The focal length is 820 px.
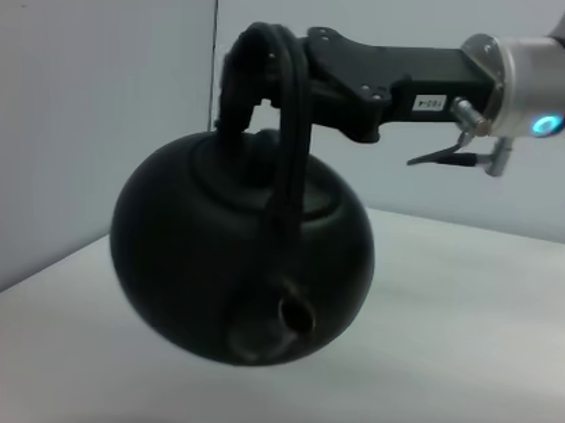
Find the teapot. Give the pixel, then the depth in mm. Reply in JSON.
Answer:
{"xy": [239, 251], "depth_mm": 349}

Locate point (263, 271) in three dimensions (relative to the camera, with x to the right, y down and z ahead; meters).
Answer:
(-0.008, 0.025, 0.347)

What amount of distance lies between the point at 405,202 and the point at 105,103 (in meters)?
0.34

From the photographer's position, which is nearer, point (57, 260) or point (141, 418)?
point (141, 418)

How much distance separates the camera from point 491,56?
0.44 metres

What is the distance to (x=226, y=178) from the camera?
0.36 meters

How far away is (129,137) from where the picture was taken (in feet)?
2.48

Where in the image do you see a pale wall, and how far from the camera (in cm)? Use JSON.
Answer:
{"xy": [10, 96], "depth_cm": 58.4}

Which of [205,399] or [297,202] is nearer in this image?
[297,202]

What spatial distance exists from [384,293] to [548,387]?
15.9cm

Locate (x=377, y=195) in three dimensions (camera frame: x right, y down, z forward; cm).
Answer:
(10.1, -1.7, 88.6)

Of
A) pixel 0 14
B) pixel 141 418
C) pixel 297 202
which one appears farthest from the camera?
pixel 0 14

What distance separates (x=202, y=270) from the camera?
1.149ft

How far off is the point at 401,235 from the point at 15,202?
1.244ft

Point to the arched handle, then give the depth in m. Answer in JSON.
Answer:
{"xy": [289, 143], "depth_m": 0.341}

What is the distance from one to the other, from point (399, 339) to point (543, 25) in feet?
1.19

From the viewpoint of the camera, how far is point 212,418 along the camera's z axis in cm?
47.9

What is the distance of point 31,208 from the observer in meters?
0.63

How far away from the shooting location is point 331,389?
52.2cm

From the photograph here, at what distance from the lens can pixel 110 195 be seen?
742mm
